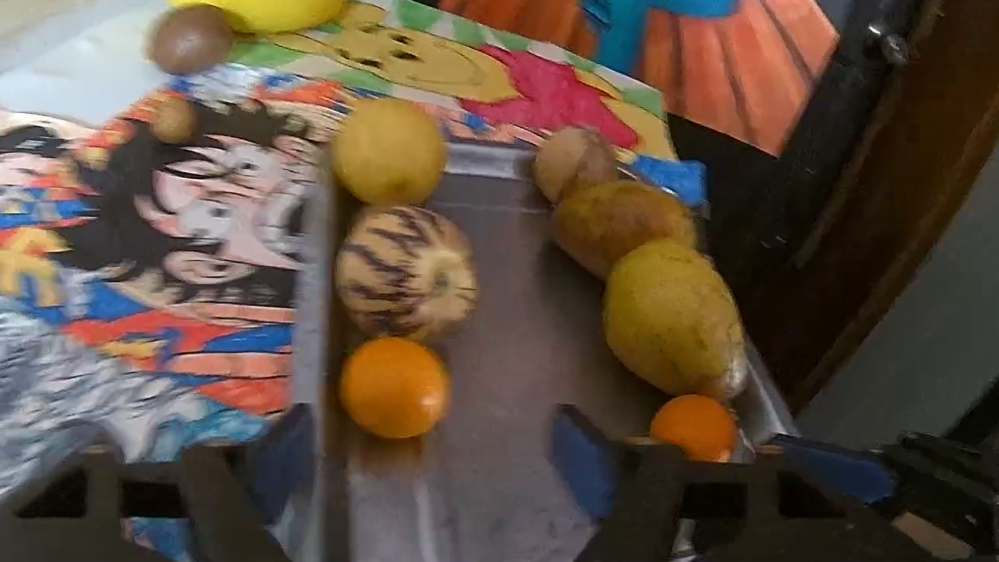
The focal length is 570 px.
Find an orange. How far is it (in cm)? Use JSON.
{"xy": [395, 387], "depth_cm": 17.4}
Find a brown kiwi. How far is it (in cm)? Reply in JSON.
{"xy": [190, 39], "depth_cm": 34.0}
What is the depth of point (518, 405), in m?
0.209
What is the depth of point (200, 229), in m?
0.246
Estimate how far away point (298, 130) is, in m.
0.333
